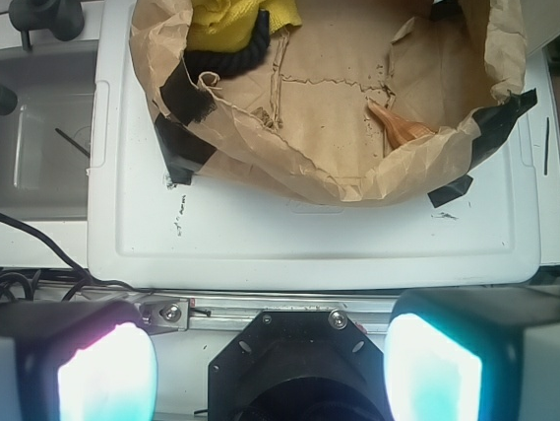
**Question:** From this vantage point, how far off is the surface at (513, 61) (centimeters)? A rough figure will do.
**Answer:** 19 cm.

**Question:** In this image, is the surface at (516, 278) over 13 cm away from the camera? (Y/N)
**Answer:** Y.

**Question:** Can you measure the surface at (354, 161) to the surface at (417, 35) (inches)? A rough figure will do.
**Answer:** 5 in.

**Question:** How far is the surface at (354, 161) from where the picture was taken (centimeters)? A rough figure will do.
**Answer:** 28 cm.

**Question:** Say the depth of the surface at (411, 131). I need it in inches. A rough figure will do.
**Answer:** 10 in.

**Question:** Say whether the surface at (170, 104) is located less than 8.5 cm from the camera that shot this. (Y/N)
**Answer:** N.

